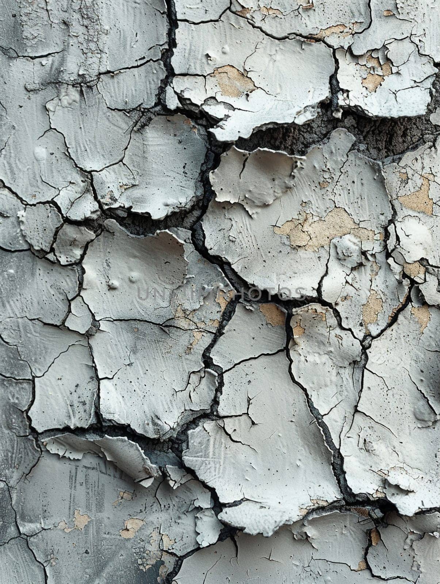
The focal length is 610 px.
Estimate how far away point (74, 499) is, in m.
0.297
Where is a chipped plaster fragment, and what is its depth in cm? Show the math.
Pixel: (293, 212)
Endpoints: (206, 238), (384, 185)
Size in pixels = √((384 − 206)² + (238 − 185)²) = 186 px
True size ≈ 9.0 cm
Distance from the camera = focal length × true size / size in pixels = 610 × 9.0 / 186 = 29.5 cm
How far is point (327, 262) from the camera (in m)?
0.296
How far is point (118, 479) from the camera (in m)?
0.298
